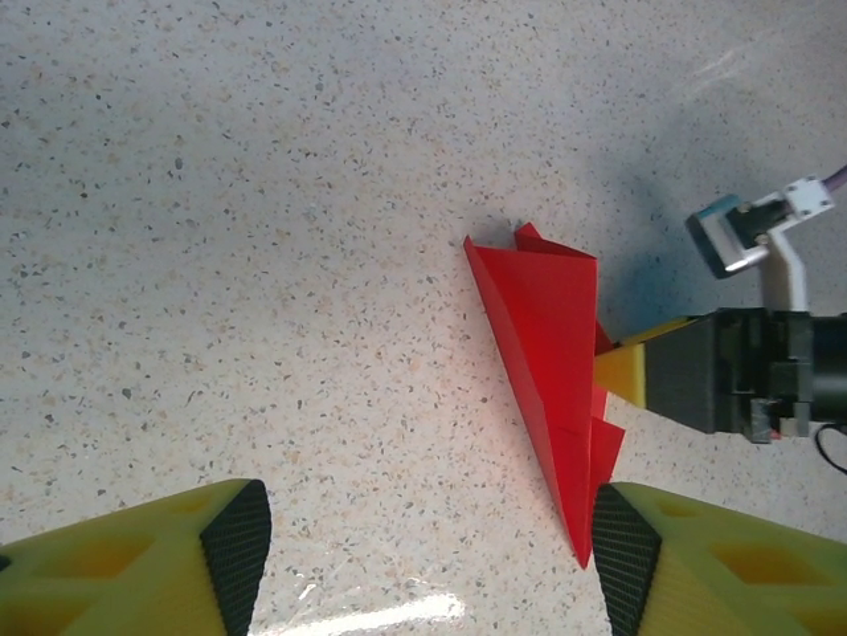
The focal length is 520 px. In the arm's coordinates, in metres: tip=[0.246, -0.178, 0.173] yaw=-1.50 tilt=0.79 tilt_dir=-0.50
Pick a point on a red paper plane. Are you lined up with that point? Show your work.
Red paper plane: at (536, 285)
Spot straight below the gripper: (260, 445)
Gap right in the picture ≈ 0.129 m
Gap up in the picture ≈ 0.080 m
Picture right, in the arm's axes = (cos(yaw), sin(yaw)) = (cos(-1.50), sin(-1.50)) = (0.071, -0.997)
Picture up, in the arm's axes = (-sin(yaw), cos(yaw)) = (0.997, 0.071)
Move = gap right × picture right + gap up × picture up = 0.129 × (0.071, -0.997) + 0.080 × (0.997, 0.071) = (0.089, -0.123) m
Target = tip + move = (0.246, -0.178) + (0.089, -0.123) = (0.335, -0.301) m
Length of the move = √(0.089² + (-0.123)²) = 0.152 m
Lined up (within 0.02 m)? 0.152 ≥ 0.02, so no
